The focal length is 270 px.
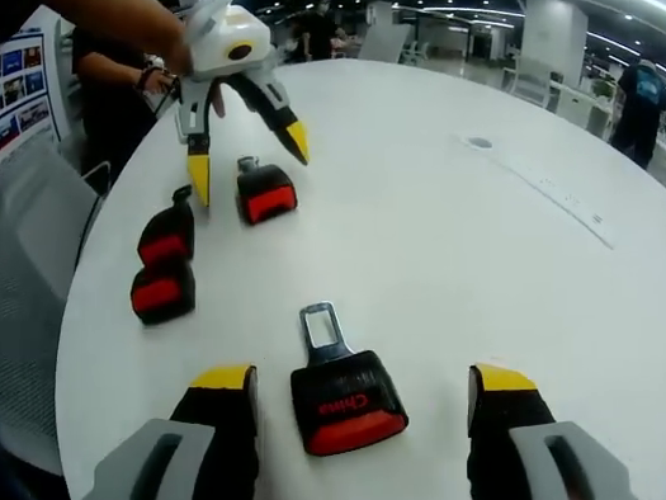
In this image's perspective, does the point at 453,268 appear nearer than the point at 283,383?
No

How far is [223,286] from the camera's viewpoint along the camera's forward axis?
0.633 feet

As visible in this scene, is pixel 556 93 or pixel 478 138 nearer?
pixel 478 138

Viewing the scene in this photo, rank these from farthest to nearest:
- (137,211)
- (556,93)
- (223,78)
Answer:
(556,93) > (137,211) > (223,78)

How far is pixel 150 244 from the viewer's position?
19.1cm

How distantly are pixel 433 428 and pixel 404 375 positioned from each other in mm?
36

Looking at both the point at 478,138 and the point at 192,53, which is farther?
the point at 478,138

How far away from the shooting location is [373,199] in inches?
10.15

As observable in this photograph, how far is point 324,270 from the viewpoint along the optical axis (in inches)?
7.73

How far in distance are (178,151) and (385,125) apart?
407 millimetres

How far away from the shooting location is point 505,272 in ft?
0.581

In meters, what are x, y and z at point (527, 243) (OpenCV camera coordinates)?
(0.175, -0.007, 0.198)

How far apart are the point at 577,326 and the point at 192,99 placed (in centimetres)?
39.1

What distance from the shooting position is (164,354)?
0.150m

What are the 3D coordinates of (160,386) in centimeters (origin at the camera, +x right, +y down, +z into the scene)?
(-11.5, 8.8, 13.3)

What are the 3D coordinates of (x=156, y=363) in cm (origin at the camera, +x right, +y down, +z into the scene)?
(-12.4, 7.8, 14.5)

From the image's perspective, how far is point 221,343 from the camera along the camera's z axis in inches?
6.18

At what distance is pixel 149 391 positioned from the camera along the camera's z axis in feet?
0.423

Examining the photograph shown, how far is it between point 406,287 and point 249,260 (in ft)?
0.406

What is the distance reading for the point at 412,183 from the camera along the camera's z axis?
0.277 meters

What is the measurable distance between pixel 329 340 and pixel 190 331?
9.9 cm

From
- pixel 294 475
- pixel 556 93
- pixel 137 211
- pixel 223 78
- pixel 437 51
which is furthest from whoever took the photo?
pixel 437 51

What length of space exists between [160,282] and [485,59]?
573.1 cm
